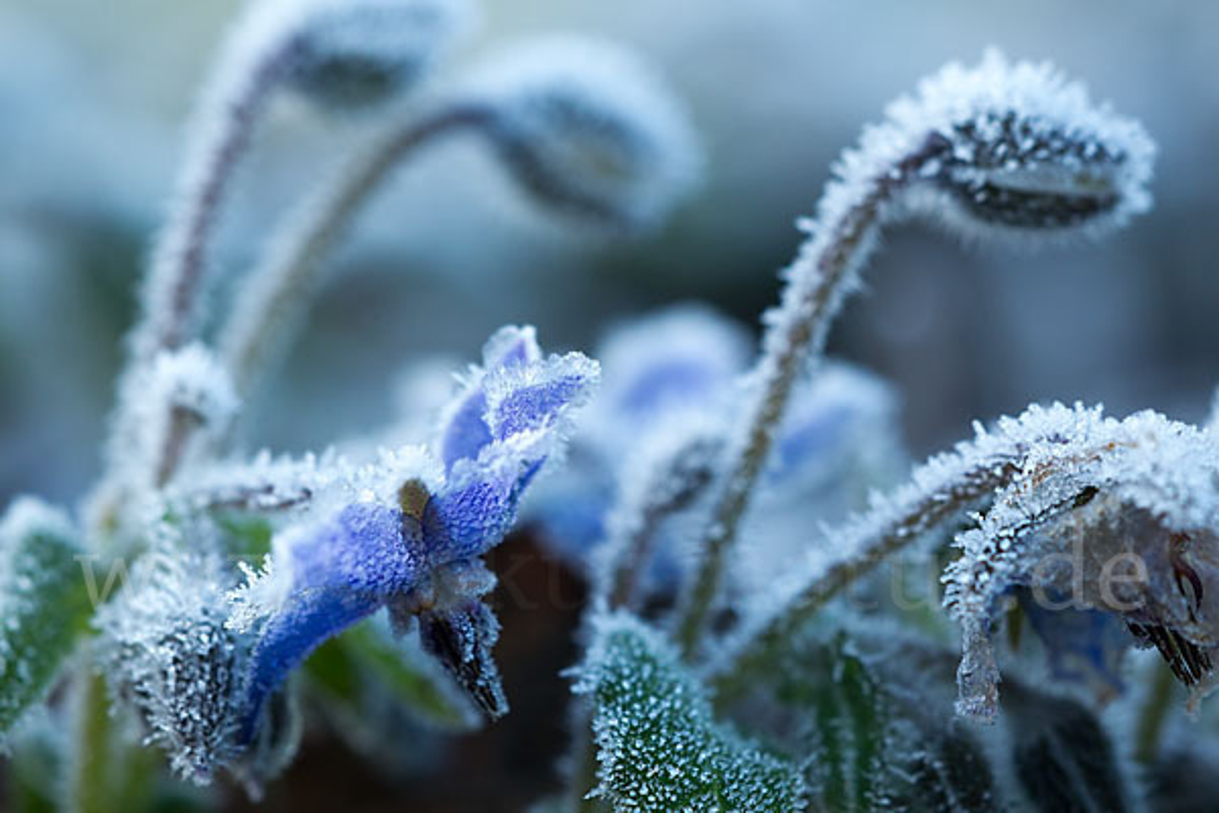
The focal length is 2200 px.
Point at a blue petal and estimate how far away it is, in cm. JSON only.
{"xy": [332, 590], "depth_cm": 10.1}
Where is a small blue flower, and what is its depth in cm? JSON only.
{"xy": [419, 527], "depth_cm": 10.1}
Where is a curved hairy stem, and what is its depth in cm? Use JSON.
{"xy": [795, 354], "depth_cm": 12.1}
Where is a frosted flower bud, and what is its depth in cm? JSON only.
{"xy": [1012, 151], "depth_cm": 11.6}
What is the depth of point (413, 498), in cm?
10.1
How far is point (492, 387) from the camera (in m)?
0.101
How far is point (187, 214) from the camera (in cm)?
13.9
